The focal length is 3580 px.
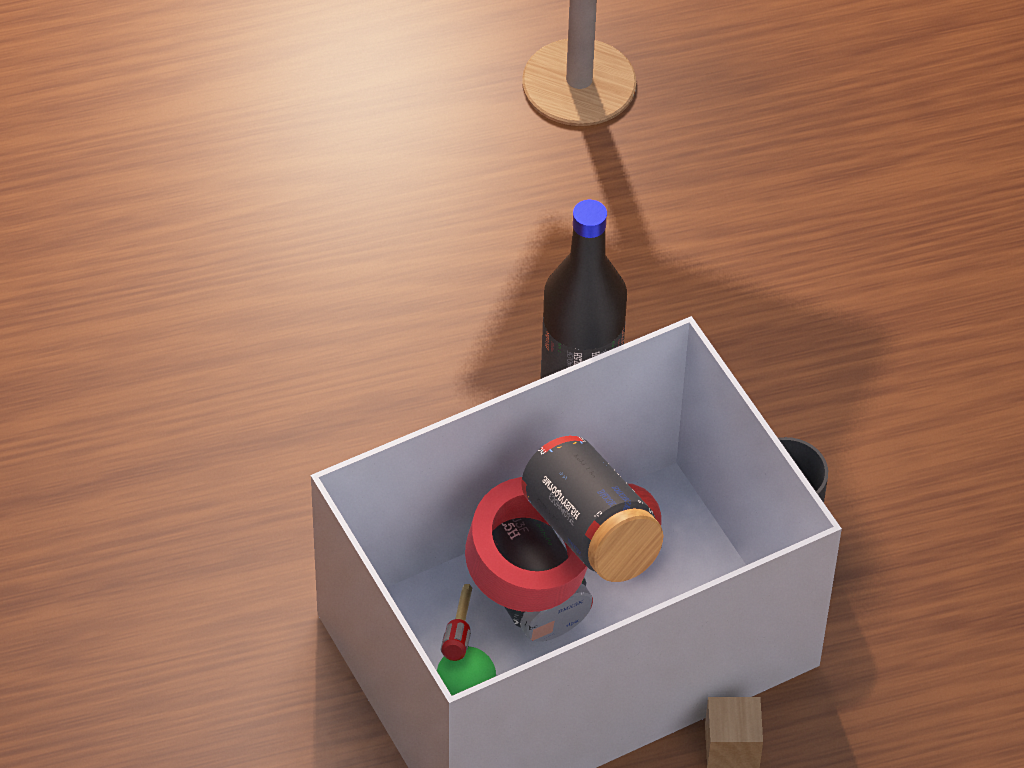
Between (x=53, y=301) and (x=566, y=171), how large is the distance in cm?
53.0

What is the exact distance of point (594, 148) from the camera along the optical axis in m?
3.620

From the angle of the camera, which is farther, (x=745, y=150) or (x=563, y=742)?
(x=745, y=150)

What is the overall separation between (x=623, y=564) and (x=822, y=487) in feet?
0.834

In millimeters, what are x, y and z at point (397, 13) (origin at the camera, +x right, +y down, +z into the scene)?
(-119, -385, 3726)

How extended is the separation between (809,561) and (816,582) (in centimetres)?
4.2

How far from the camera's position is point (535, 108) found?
364.6 centimetres

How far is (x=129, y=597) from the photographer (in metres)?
3.287

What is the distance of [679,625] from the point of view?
3.066m

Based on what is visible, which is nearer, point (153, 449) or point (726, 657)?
point (726, 657)

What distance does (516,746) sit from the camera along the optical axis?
3.084 metres

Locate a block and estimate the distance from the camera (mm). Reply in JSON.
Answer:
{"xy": [733, 732], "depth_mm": 3158}

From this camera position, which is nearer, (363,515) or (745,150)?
(363,515)

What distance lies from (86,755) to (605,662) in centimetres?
48.7

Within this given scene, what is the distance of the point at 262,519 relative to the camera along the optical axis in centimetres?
334.1

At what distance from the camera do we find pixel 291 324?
11.415 ft

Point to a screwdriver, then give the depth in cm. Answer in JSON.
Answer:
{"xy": [458, 629], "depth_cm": 318.5}

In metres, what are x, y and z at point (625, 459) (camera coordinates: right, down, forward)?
(0.106, 0.070, 3.335)

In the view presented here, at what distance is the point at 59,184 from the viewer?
11.744ft
